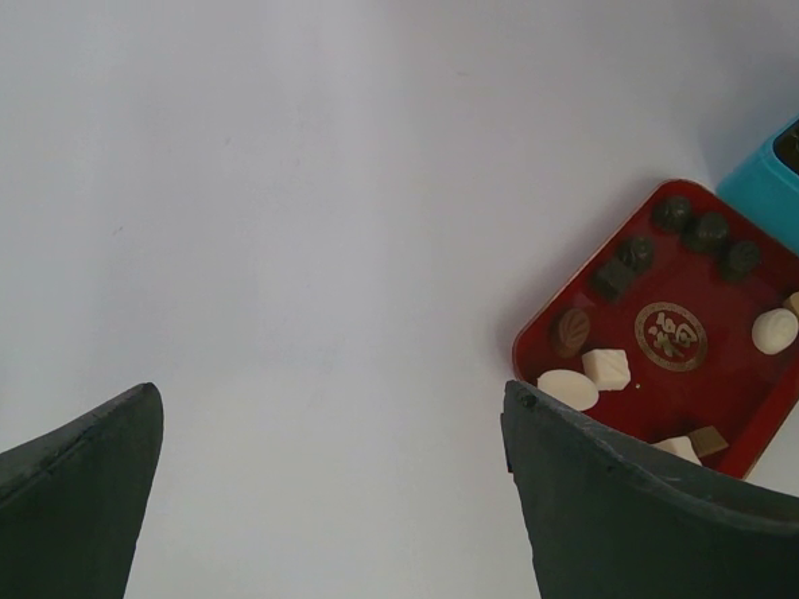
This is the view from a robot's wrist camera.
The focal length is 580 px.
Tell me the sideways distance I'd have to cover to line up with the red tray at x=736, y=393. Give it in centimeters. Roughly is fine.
29 cm right.
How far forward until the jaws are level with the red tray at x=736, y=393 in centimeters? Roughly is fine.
14 cm.
